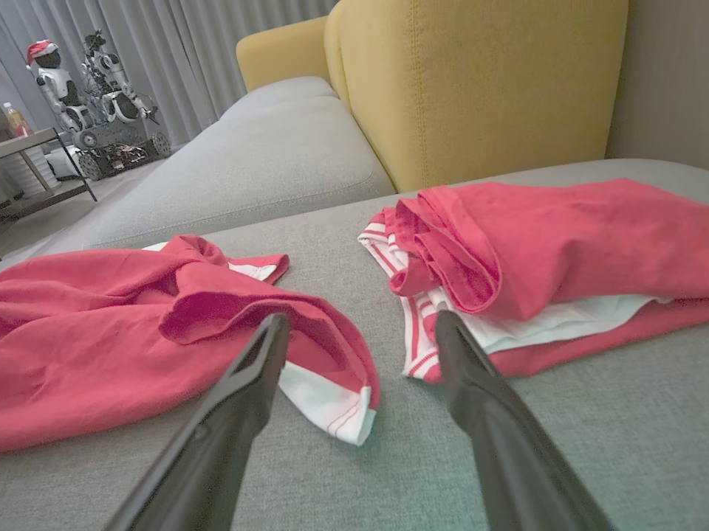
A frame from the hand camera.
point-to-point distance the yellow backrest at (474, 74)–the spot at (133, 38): 368.6 centimeters
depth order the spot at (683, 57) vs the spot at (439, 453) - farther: The spot at (683, 57)
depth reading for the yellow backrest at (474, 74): 47.8 centimeters
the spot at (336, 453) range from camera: 15.5 centimeters
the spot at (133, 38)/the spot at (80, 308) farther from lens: The spot at (133, 38)
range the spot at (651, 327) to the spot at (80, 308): 32.7 centimeters
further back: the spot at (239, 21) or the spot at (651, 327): The spot at (239, 21)
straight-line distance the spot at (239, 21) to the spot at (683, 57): 355.4 centimeters
